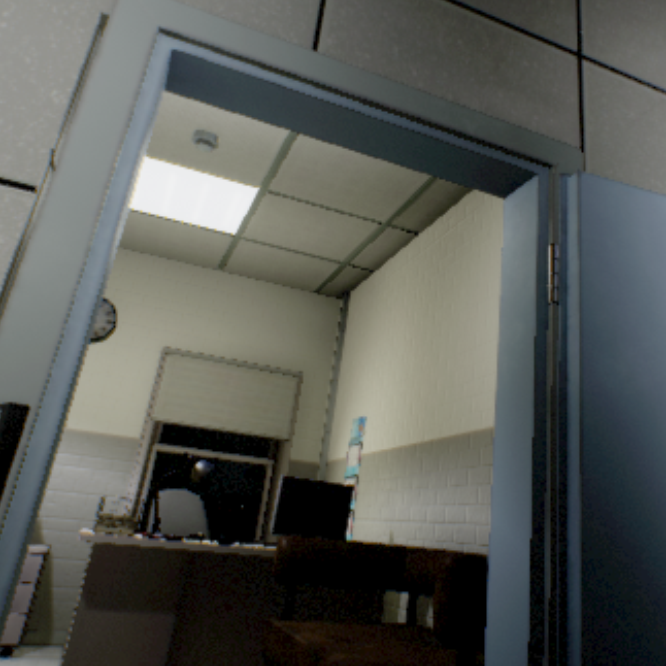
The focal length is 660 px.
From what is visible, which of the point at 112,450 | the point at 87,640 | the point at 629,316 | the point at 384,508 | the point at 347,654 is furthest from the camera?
the point at 112,450

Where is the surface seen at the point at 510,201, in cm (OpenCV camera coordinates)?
(59, -44, 208)

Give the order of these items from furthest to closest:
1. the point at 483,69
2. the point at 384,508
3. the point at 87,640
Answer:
1. the point at 384,508
2. the point at 87,640
3. the point at 483,69

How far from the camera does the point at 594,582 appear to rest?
1.57m

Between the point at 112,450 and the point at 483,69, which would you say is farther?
the point at 112,450

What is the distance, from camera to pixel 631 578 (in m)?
1.59

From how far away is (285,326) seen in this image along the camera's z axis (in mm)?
6889

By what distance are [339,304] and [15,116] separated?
18.6 feet

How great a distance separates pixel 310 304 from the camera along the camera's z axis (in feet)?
23.1

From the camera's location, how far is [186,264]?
6724 mm

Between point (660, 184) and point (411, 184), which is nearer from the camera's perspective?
point (660, 184)

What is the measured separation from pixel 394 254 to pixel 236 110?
3981 millimetres

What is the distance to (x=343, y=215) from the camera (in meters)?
5.16

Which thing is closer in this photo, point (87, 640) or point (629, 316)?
point (629, 316)

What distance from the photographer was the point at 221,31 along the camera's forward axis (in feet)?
5.51

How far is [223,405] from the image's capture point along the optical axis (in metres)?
6.48

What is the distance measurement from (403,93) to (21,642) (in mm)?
5143

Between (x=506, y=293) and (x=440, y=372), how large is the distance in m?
2.46

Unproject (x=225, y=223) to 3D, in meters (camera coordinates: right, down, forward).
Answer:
(-0.87, -0.95, 5.64)

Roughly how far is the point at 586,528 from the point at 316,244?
444cm

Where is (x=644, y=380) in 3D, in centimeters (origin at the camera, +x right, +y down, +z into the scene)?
(86, 13, 174)

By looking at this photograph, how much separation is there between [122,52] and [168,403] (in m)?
5.01

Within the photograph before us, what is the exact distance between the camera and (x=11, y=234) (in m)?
1.46
